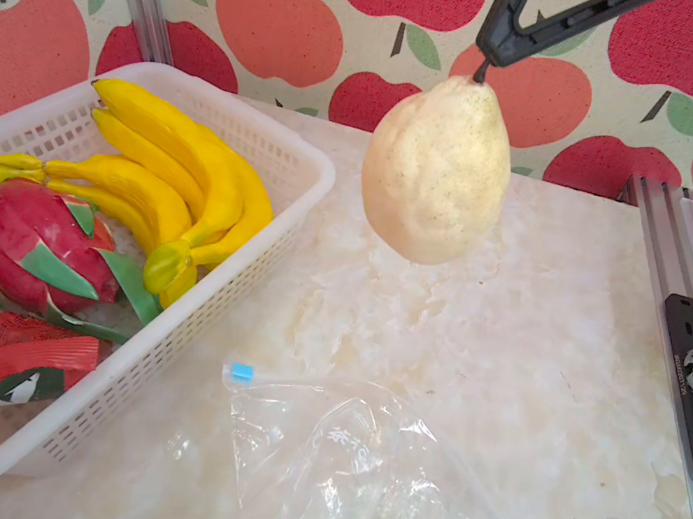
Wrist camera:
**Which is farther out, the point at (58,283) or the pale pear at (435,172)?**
the point at (58,283)

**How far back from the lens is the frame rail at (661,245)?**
55.9 centimetres

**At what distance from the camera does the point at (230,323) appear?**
44.3 centimetres

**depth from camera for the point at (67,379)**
28.1 centimetres

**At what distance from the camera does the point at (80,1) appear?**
61.9 centimetres

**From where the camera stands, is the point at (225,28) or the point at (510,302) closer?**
the point at (510,302)

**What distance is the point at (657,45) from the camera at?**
53.9 centimetres

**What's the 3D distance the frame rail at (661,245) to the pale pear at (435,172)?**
51.2 centimetres

